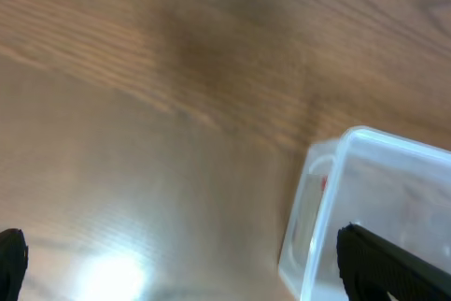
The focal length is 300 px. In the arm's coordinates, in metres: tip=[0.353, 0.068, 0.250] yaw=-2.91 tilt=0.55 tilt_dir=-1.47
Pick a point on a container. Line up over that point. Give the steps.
Container: pixel (383, 182)
Spot straight below the gripper: (172, 181)
Error right in the image ≈ 0.264 m
Error up in the image ≈ 0.000 m
Image right, in the arm's axes = (cos(yaw), sin(yaw)) = (cos(-2.91), sin(-2.91)) = (-0.973, -0.230)
Image up, in the arm's axes = (-sin(yaw), cos(yaw)) = (0.230, -0.973)
Move = error right × image right + error up × image up = 0.264 × (-0.973, -0.230) + 0.000 × (0.230, -0.973) = (-0.257, -0.061) m
Goal = tip + move = (0.353, 0.068) + (-0.257, -0.061) = (0.096, 0.007) m
Length of the move = √((-0.257)² + (-0.061)²) = 0.264 m
Already lined up (within 0.02 m)? 0.264 ≥ 0.02, so no
